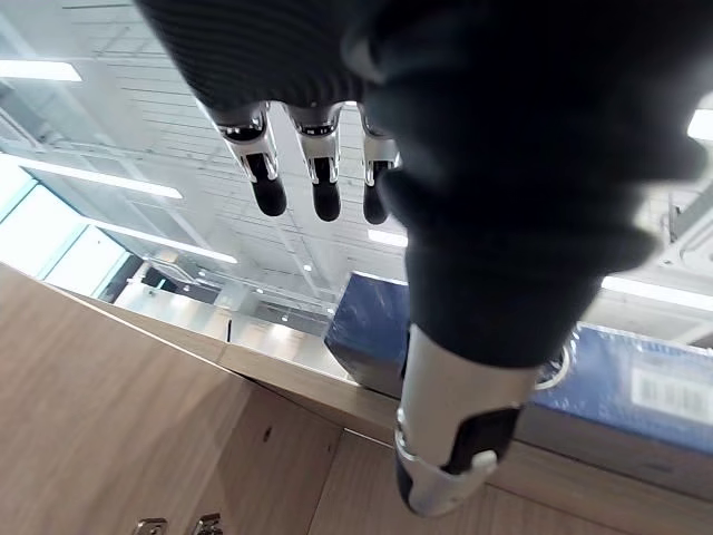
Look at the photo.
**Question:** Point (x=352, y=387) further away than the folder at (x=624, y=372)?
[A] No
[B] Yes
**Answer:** [B]

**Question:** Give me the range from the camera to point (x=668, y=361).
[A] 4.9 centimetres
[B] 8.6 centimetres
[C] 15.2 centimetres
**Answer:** [C]

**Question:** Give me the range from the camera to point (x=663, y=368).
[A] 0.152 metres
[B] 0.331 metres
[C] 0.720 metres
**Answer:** [A]

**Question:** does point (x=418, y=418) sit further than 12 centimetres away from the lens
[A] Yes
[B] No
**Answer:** [B]

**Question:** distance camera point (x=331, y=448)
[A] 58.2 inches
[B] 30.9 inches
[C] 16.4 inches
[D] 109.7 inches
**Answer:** [C]

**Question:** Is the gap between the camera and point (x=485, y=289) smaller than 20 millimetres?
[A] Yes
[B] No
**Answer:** [B]

